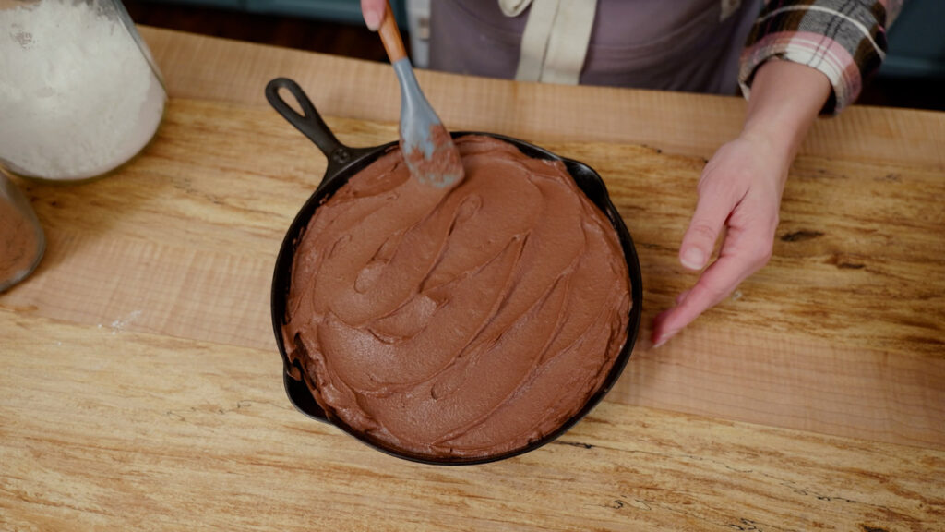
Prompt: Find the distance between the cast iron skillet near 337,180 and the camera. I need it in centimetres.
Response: Around 63.6 centimetres.

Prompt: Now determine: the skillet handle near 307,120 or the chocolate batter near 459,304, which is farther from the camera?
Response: The skillet handle sits farther back.

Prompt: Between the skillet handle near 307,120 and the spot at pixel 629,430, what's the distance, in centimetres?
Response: ~35.0 centimetres

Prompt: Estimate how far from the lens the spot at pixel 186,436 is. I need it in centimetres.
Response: It's roughly 59.4 centimetres from the lens.

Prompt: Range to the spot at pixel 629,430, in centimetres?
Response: The spot at pixel 629,430 sits about 60.1 centimetres away.

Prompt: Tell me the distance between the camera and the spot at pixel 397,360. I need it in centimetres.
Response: Around 55.7 centimetres.

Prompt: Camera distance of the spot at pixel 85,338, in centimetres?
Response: I'd estimate 62.6 centimetres.

